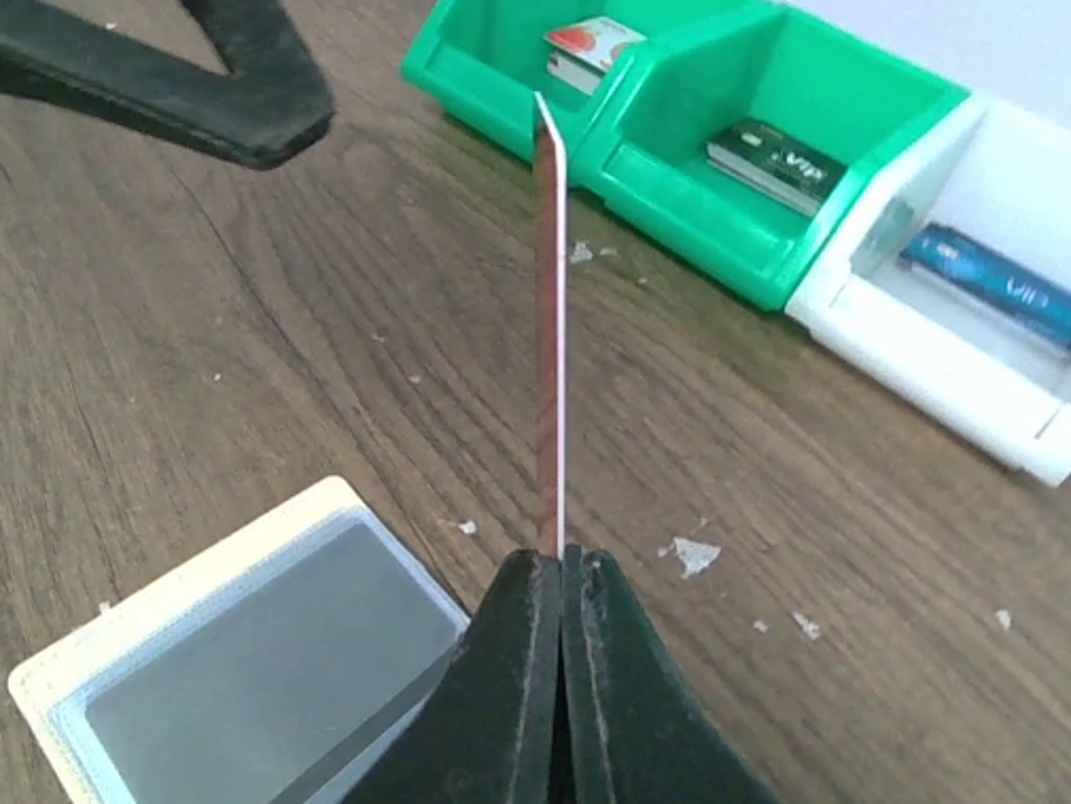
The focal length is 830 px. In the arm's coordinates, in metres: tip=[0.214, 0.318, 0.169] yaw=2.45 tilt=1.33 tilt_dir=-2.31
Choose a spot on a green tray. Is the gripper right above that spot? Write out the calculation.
Green tray: at (476, 58)
Going straight down, the gripper lands at: (558, 602)
Error right in the picture ~ -0.025 m
Error up in the picture ~ 0.401 m
Picture right, in the arm's axes = (cos(yaw), sin(yaw)) = (cos(2.45), sin(2.45)) = (-0.770, 0.638)
Picture up, in the arm's axes = (-sin(yaw), cos(yaw)) = (-0.638, -0.770)
Move = error right * picture right + error up * picture up = -0.025 * (-0.770, 0.638) + 0.401 * (-0.638, -0.770) = (-0.237, -0.325) m
Target = tip + move = (0.214, 0.318) + (-0.237, -0.325) = (-0.023, -0.007) m
Distance to move = sqrt((-0.237)**2 + (-0.325)**2) = 0.402 m
Lined up (within 0.02 m)? 0.402 >= 0.02, so no
